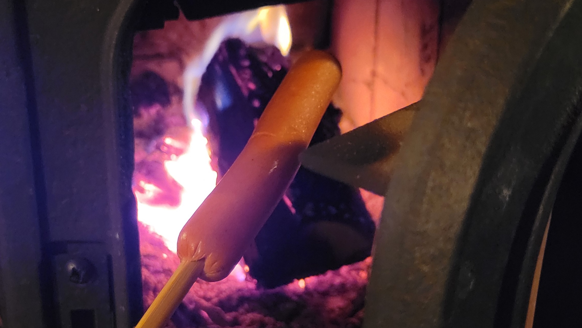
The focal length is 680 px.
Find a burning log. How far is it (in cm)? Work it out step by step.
Pixel: (310, 196)
Opposite edges: (223, 44), (327, 270)
Apparent size = sqrt((327 - 223)^2 + (270 - 44)^2) = 249 px
Physical size: about 18.0 cm
Distance = focal length * physical size / apparent size = 680 * 18.0 / 249 = 49.2 cm
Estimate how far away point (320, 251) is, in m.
0.481
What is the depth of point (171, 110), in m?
0.511
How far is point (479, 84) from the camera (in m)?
0.276
